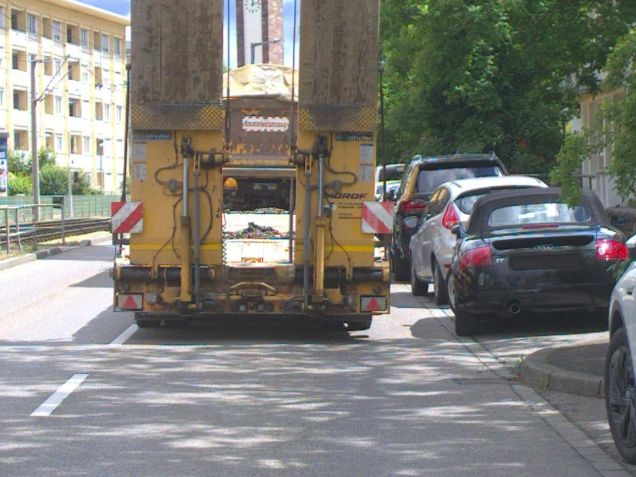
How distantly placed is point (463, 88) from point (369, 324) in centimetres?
2568

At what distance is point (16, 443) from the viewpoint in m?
13.1

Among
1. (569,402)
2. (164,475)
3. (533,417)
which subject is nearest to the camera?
(164,475)

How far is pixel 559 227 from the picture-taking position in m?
22.0

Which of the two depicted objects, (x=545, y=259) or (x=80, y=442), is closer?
(x=80, y=442)

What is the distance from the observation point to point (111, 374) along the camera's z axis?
696 inches

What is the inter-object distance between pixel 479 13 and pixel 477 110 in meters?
2.91

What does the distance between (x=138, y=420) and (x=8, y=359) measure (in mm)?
4917

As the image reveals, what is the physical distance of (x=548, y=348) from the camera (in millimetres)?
20009

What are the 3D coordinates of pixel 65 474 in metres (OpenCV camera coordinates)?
(-1.29, 1.20, 11.79)

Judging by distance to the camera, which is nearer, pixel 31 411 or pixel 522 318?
pixel 31 411

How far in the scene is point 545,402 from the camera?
15598 mm

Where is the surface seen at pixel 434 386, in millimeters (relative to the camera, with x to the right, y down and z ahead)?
(835, 1054, 16667)

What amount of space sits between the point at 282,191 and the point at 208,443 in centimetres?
1924

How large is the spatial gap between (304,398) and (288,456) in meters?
3.28

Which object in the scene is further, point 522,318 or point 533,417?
point 522,318

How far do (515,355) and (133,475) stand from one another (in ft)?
26.5

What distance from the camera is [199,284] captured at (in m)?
20.5

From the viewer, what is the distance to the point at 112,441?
43.5ft

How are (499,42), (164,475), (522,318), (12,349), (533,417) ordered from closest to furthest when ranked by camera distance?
1. (164,475)
2. (533,417)
3. (12,349)
4. (522,318)
5. (499,42)

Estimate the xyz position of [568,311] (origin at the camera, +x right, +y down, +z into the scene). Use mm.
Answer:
(2327, 674, 21529)

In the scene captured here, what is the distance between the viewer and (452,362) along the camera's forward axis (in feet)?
62.3

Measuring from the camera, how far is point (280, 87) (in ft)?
104
